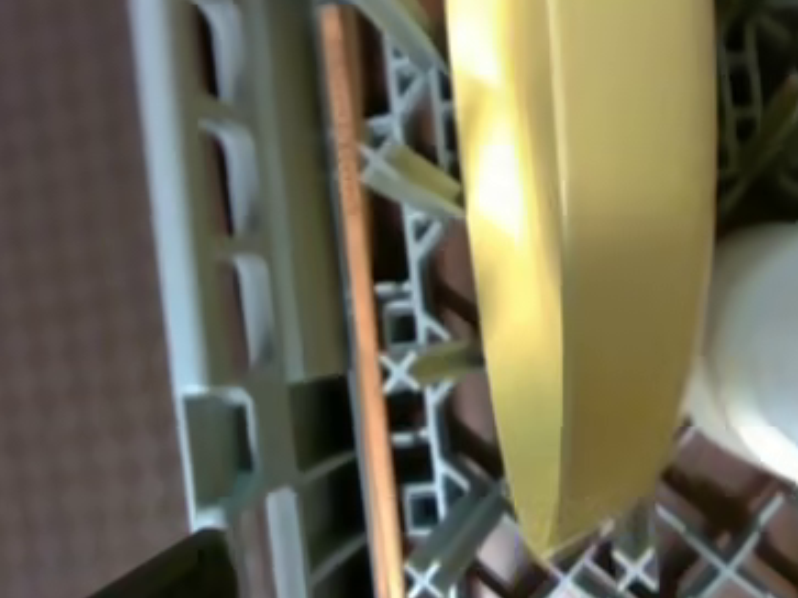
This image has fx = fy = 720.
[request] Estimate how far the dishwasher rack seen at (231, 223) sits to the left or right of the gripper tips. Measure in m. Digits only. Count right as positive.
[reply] -0.083
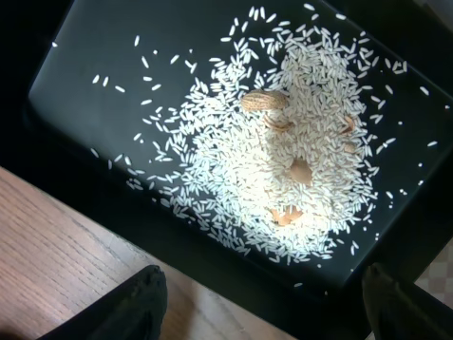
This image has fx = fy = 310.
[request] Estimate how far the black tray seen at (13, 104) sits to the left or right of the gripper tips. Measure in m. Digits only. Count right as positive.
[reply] -0.156
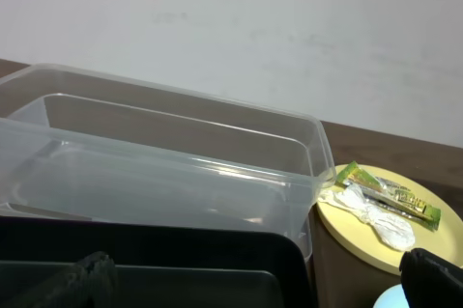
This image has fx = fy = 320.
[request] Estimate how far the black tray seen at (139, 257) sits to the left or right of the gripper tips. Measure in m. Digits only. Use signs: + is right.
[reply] -0.100
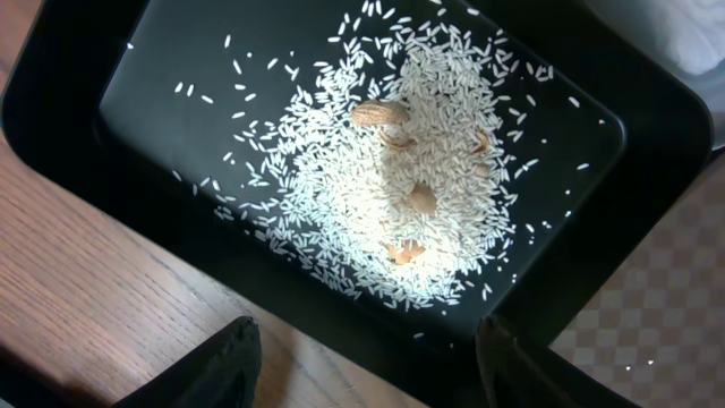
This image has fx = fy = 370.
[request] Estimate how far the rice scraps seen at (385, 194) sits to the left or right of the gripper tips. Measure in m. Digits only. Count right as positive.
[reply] 0.012
